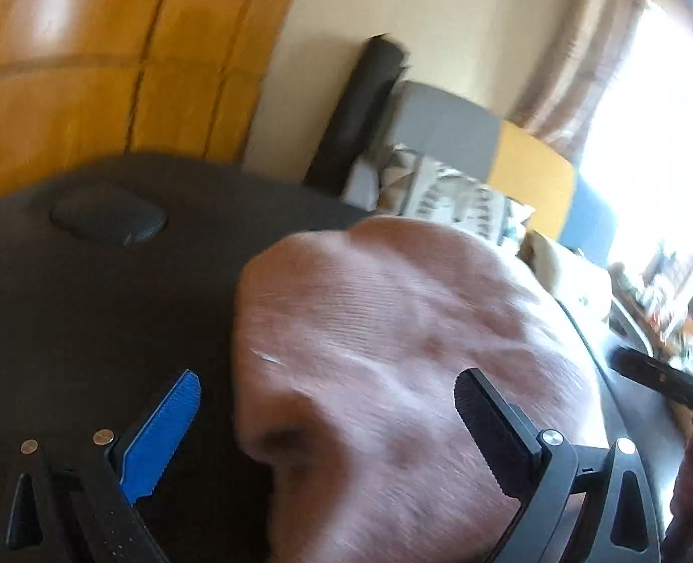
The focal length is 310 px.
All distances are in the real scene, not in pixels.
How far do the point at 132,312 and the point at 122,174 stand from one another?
0.293 meters

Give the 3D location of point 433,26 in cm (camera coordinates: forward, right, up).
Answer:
(92.2, 38.7, 105.3)

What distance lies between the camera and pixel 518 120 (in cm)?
105.1

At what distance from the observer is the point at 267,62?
99.3cm

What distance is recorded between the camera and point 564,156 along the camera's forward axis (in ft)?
3.219

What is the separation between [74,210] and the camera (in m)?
0.233

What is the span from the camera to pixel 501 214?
90.1 cm

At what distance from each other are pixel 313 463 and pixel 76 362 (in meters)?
0.145

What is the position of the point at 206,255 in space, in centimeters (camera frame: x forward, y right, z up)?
(25.0, -12.2, 2.3)

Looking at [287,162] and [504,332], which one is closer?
[504,332]

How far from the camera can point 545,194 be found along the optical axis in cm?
97.2

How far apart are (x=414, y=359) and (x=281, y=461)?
8.5cm

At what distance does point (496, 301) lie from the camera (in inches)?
8.51

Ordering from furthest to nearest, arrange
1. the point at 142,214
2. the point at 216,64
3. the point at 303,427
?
the point at 216,64, the point at 142,214, the point at 303,427

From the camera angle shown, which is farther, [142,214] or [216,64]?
[216,64]

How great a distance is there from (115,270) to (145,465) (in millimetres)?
196

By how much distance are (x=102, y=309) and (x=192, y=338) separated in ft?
0.232

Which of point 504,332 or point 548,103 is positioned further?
point 548,103

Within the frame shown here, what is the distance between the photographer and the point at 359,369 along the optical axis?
140 mm

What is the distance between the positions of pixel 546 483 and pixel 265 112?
1.416 meters

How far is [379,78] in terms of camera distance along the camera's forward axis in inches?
36.66

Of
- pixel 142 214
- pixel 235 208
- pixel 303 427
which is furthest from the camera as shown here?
pixel 235 208

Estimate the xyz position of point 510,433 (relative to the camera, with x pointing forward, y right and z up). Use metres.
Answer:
(0.073, 0.048, -0.044)
